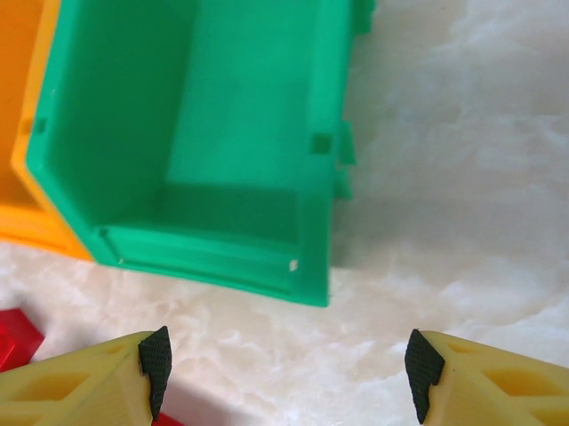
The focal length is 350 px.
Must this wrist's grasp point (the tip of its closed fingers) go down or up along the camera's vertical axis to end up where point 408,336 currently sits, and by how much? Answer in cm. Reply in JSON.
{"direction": "down", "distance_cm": 2.1}

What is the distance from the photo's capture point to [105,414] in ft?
0.207

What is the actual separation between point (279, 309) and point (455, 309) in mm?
85

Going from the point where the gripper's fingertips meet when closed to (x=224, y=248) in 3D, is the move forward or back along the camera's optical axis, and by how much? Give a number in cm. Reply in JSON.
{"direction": "forward", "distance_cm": 5.6}

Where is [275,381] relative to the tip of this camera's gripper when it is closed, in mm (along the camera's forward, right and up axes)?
(86, -6, -50)

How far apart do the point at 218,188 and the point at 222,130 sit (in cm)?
3.4

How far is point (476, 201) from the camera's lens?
16.3cm

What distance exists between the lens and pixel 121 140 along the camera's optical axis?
0.548ft

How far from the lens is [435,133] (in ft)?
0.565

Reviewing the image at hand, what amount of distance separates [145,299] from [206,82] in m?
0.134

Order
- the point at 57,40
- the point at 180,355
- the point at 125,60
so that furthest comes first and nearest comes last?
the point at 180,355 → the point at 125,60 → the point at 57,40

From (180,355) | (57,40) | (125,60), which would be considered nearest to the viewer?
(57,40)

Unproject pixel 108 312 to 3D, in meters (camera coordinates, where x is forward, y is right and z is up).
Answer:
(0.213, -0.108, -0.059)

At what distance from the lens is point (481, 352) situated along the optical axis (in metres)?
0.075

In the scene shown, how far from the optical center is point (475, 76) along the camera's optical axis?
0.558 feet

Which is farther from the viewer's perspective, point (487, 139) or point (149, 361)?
point (487, 139)

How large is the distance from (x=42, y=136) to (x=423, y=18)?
188 millimetres

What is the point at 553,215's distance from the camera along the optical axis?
15.4 centimetres

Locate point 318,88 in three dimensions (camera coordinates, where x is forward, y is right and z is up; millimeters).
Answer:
(108, 11, 40)

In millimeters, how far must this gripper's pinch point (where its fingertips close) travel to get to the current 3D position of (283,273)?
55

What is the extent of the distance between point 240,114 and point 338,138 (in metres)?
0.108

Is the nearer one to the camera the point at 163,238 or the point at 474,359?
the point at 474,359

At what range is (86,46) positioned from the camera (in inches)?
5.64

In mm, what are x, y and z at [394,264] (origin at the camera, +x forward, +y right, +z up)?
(170, 53, -23)

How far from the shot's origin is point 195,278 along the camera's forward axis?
0.162 meters

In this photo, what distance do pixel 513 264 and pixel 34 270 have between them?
0.930 ft

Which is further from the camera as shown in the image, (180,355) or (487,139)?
(180,355)
